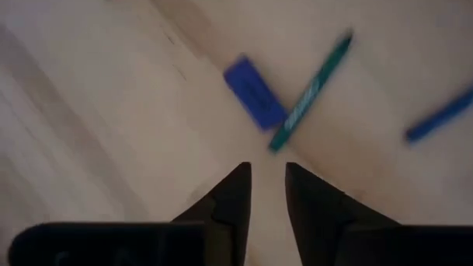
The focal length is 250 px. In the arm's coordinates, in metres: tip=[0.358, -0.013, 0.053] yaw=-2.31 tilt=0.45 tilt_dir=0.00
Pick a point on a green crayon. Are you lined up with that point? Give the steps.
Green crayon: at (311, 91)
Spot straight below the gripper: (294, 158)
Offset right in the picture ~ 0.012 m
Offset up in the picture ~ 0.043 m
Picture right, in the arm's axes = (cos(yaw), sin(yaw)) = (cos(-2.31), sin(-2.31)) = (-0.674, -0.739)
Picture up, in the arm's axes = (-sin(yaw), cos(yaw)) = (0.739, -0.674)
Move = offset right * picture right + offset up * picture up = 0.012 * (-0.674, -0.739) + 0.043 * (0.739, -0.674) = (0.024, -0.038) m
New position = tip + move = (0.358, -0.013) + (0.024, -0.038) = (0.382, -0.051) m
Distance to move = sqrt(0.024**2 + (-0.038)**2) = 0.045 m
Lined up (within 0.02 m)? 0.045 >= 0.02, so no
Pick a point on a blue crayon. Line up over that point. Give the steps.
Blue crayon: at (450, 106)
Spot straight below the gripper: (294, 158)
Offset right in the picture ~ 0.089 m
Offset up in the picture ~ 0.032 m
Picture right, in the arm's axes = (cos(yaw), sin(yaw)) = (cos(-2.31), sin(-2.31)) = (-0.674, -0.739)
Picture up, in the arm's axes = (-sin(yaw), cos(yaw)) = (0.739, -0.674)
Move = offset right * picture right + offset up * picture up = 0.089 * (-0.674, -0.739) + 0.032 * (0.739, -0.674) = (-0.036, -0.087) m
New position = tip + move = (0.358, -0.013) + (-0.036, -0.087) = (0.322, -0.100) m
Distance to move = sqrt((-0.036)**2 + (-0.087)**2) = 0.094 m
Lined up before moving (within 0.02 m)? 0.094 >= 0.02, so no
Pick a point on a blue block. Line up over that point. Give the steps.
Blue block: at (255, 94)
Spot straight below the gripper: (294, 158)
Offset right in the picture ~ -0.025 m
Offset up in the picture ~ 0.042 m
Picture right, in the arm's axes = (cos(yaw), sin(yaw)) = (cos(-2.31), sin(-2.31)) = (-0.674, -0.739)
Picture up, in the arm's axes = (-sin(yaw), cos(yaw)) = (0.739, -0.674)
Move = offset right * picture right + offset up * picture up = -0.025 * (-0.674, -0.739) + 0.042 * (0.739, -0.674) = (0.048, -0.010) m
New position = tip + move = (0.358, -0.013) + (0.048, -0.010) = (0.406, -0.023) m
Distance to move = sqrt(0.048**2 + (-0.010)**2) = 0.049 m
Lined up before moving (within 0.02 m)? 0.049 >= 0.02, so no
